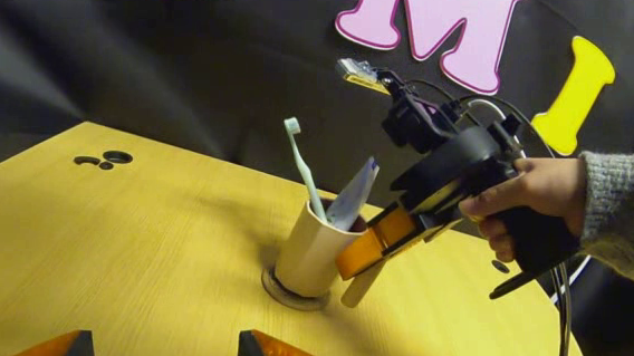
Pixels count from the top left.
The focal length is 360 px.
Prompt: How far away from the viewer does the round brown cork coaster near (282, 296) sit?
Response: 38.4 centimeters

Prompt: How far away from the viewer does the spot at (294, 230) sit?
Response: 39.9 centimeters

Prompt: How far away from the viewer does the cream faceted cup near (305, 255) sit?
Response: 38.3 centimeters

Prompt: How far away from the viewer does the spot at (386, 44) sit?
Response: 58.9 centimeters

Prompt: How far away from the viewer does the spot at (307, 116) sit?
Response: 66.1 centimeters

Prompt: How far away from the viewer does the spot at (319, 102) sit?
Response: 64.5 centimeters

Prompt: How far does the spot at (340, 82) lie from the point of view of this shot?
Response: 62.7 centimeters

